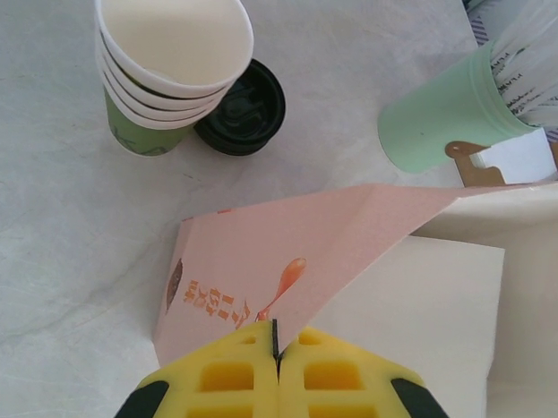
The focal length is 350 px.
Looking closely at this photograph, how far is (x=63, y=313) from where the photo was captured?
0.273 m

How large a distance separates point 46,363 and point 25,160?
6.34 inches

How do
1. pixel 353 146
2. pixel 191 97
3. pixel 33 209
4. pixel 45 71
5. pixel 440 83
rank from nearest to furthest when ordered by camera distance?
pixel 191 97
pixel 33 209
pixel 45 71
pixel 440 83
pixel 353 146

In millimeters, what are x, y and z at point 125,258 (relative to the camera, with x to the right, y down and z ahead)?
(-133, 43, 302)

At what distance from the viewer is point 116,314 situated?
290 mm

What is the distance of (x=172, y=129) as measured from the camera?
24.9 cm

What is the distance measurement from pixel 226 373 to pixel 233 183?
29.9cm

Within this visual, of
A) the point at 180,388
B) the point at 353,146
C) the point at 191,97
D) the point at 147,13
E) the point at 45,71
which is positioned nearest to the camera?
the point at 180,388

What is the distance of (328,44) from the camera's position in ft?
1.530

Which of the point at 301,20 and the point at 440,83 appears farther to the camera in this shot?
the point at 301,20

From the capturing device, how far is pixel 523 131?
361mm

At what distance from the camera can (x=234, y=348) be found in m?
0.075

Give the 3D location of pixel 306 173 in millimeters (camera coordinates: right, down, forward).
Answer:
(32, -41, 407)

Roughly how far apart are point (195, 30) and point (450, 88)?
0.930 feet

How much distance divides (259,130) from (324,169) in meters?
0.107

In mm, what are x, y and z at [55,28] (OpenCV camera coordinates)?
(-202, -164, 313)

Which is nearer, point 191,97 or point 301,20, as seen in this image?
point 191,97

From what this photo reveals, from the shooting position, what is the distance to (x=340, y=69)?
18.41 inches

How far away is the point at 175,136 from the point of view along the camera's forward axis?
0.273 meters

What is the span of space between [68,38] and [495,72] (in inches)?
16.21

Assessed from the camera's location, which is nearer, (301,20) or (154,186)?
(154,186)

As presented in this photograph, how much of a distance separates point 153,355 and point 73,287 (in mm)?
86

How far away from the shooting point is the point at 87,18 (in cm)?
32.7
